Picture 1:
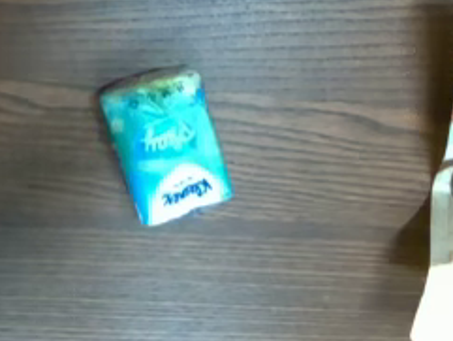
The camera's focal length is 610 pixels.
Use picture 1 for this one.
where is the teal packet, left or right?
left
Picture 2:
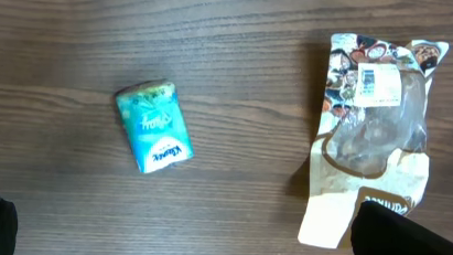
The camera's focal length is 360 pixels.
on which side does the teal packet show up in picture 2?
left
